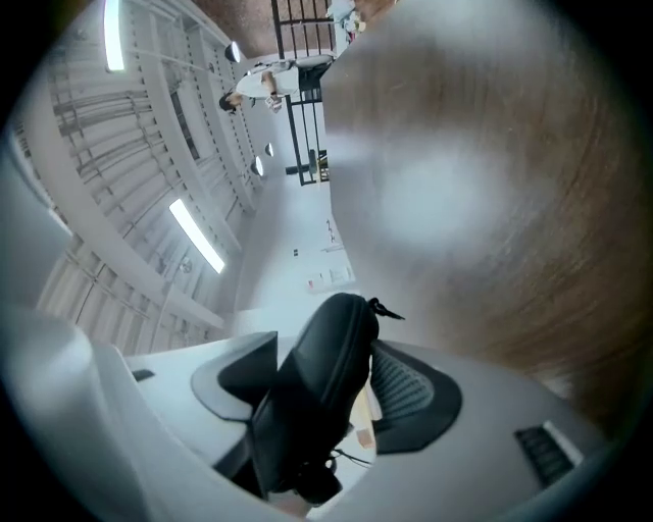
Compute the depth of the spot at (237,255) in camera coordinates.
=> 335cm
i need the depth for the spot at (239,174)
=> 367cm
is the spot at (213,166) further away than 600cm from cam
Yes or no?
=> no
